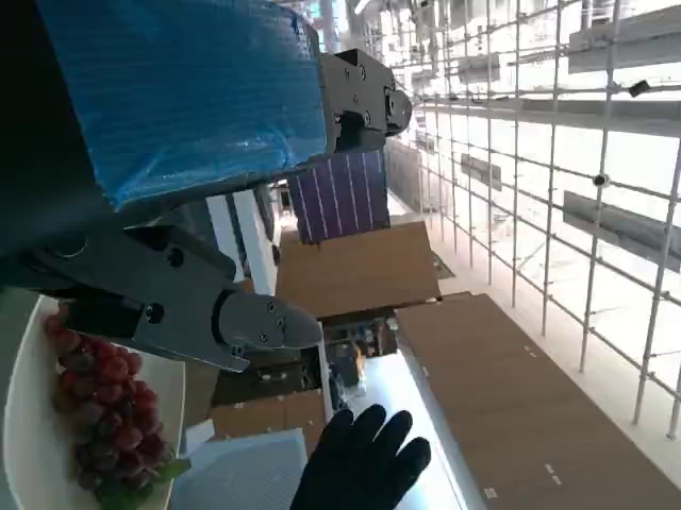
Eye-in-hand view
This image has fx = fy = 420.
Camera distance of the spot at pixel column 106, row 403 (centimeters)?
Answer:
It's roughly 35.0 cm from the lens.
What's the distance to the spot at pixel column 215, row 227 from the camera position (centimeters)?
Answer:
143.3 cm from the camera.
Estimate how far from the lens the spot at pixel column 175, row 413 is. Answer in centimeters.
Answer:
It's about 43.4 cm away.
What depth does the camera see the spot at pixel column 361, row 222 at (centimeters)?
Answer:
I'd say 159.9 cm.
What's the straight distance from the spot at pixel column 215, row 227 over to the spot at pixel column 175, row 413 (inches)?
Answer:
Around 41.9 in, point to point.
